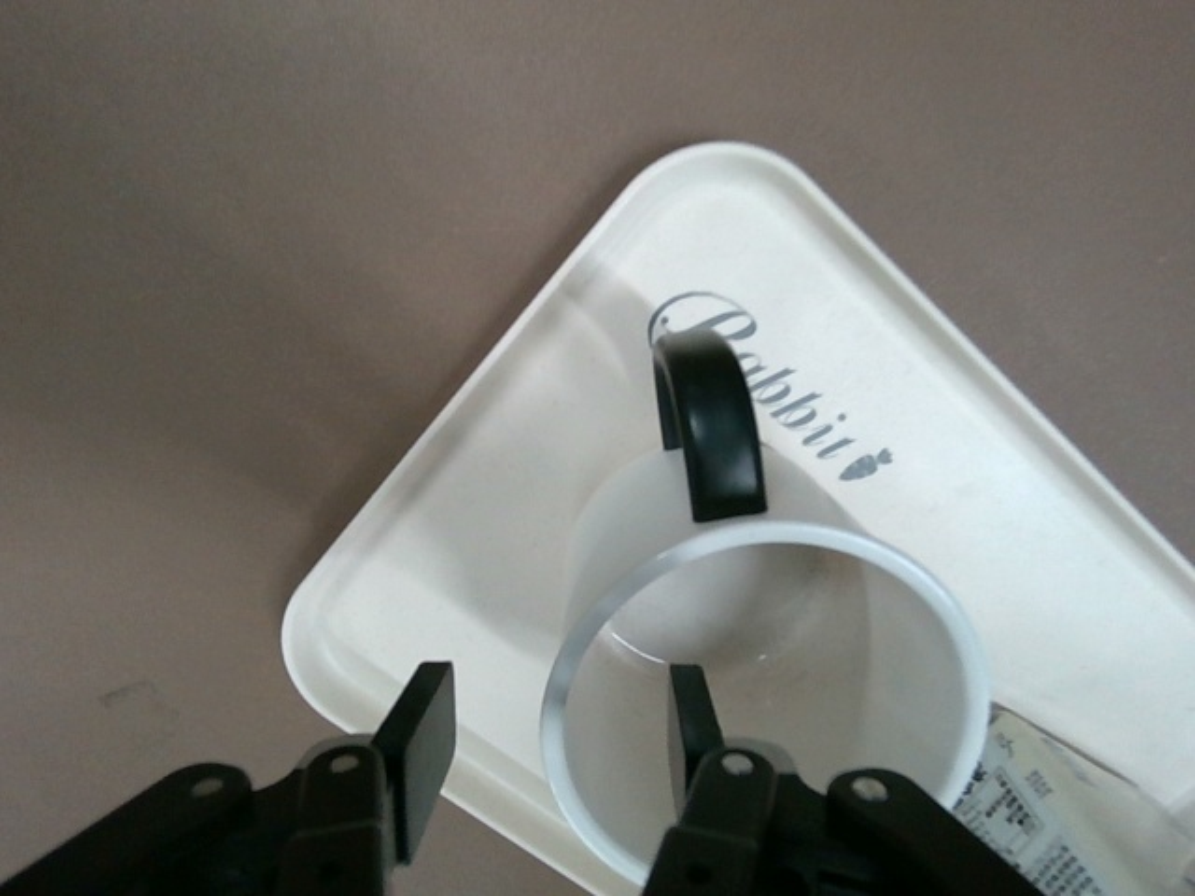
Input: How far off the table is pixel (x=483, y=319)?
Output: 0 mm
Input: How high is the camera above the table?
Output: 217 mm
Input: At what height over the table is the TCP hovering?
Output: 76 mm
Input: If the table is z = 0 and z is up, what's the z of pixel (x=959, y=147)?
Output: 0 mm
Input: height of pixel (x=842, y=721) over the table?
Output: 51 mm
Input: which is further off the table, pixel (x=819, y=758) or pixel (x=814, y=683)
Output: pixel (x=819, y=758)
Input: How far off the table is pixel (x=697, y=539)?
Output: 87 mm
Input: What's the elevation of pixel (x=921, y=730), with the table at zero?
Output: 77 mm
